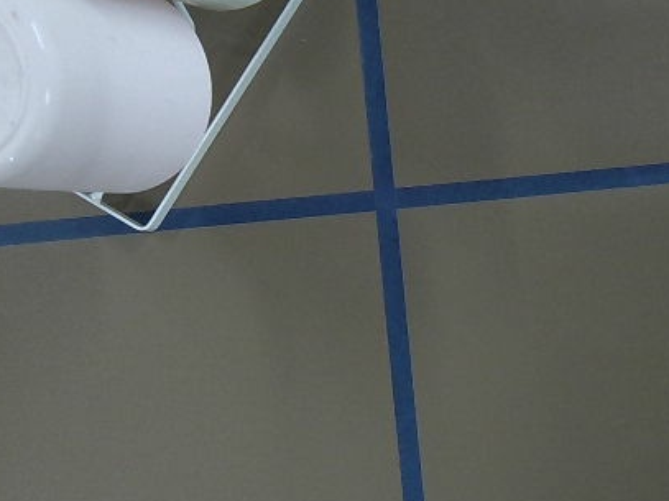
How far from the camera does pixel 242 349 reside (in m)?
0.366

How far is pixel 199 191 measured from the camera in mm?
366

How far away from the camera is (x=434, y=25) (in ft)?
1.186

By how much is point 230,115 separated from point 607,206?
7.25 inches

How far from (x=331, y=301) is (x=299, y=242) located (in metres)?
0.032

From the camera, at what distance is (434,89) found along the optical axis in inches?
14.25

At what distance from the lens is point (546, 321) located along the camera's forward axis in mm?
360

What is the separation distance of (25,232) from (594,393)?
0.920ft

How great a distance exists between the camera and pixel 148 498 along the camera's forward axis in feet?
1.206

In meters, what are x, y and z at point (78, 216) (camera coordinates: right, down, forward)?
(-0.121, -0.016, 0.368)

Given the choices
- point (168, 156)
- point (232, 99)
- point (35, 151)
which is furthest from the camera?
point (232, 99)

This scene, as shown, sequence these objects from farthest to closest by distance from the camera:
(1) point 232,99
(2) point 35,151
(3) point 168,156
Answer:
(1) point 232,99, (3) point 168,156, (2) point 35,151

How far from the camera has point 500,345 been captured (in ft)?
1.185

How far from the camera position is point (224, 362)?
1.200 ft

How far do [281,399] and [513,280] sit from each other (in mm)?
124

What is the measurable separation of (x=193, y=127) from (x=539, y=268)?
0.589 ft

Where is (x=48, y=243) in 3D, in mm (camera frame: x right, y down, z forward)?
(-135, -3, 369)

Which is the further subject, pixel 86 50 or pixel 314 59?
pixel 314 59

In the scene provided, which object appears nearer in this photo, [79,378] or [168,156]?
[168,156]

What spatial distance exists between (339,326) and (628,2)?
207mm

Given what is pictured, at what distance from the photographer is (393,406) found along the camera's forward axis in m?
0.363

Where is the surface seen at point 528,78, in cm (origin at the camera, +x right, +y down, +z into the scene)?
(9.2, -8.2, 36.0)
